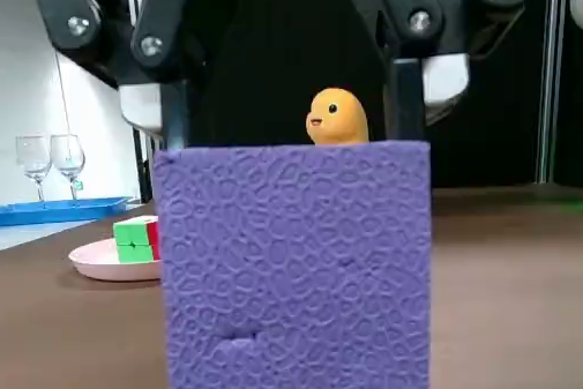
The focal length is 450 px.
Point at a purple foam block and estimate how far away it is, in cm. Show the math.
Pixel: (294, 247)
Edges: (162, 284), (429, 276)
Apparent size = √((429 − 162)² + (284 − 276)²) = 267 px
Actual size ≈ 5.7 cm
Distance = focal length × actual size ÷ apparent size = 450 × 5.7 ÷ 267 = 9.6 cm
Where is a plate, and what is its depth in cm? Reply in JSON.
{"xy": [92, 262], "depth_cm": 45.9}
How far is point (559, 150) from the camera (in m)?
1.305
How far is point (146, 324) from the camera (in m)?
0.337
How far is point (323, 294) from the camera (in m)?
0.095
